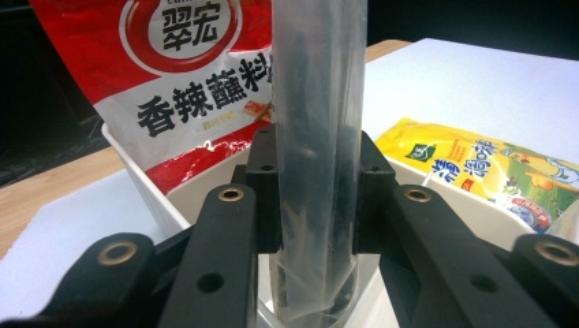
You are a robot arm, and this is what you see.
* **estimated depth of the surface at (30, 175):** 137.1 cm.
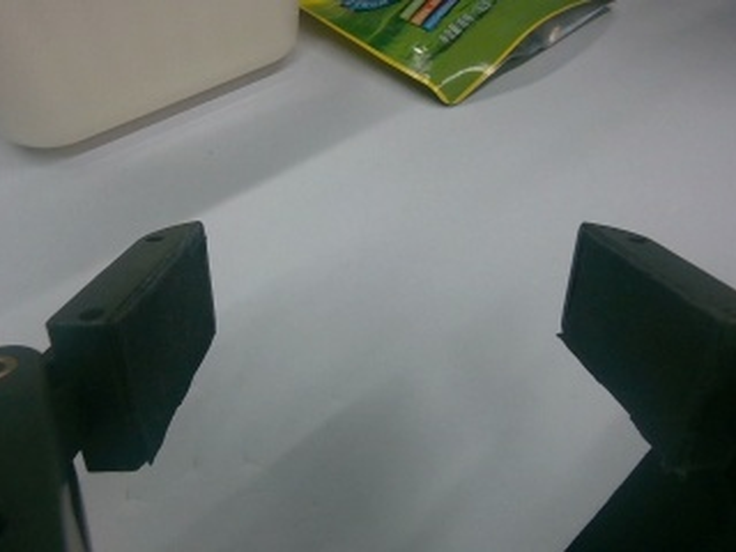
* **estimated depth of the surface at (159, 415):** 8.2 cm.
